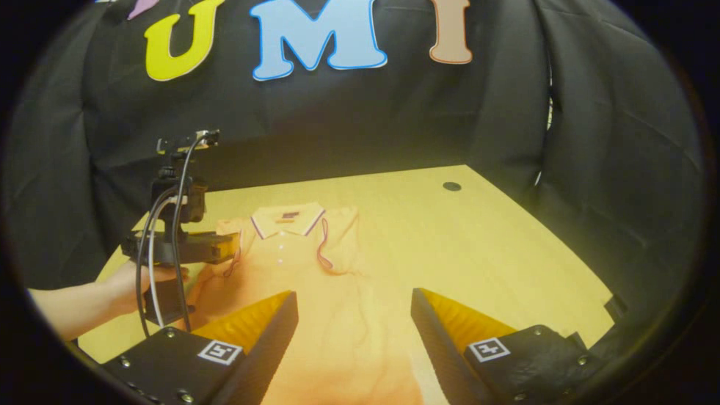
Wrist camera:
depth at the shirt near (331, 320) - 0.31 m.
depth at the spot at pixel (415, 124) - 0.64 m.
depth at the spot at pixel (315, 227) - 0.50 m.
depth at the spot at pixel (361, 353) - 0.26 m.
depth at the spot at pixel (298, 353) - 0.26 m.
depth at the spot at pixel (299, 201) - 0.61 m.
